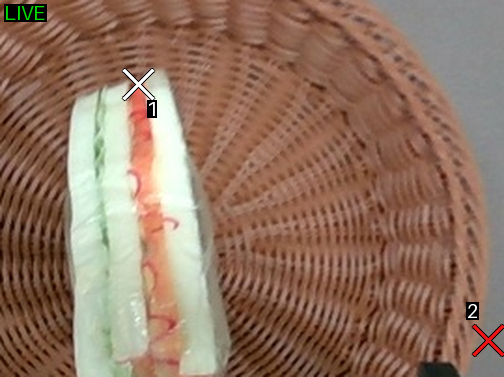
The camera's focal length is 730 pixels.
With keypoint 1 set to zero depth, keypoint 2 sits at 7.5 centimeters.
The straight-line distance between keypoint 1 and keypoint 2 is 23.2 centimeters.
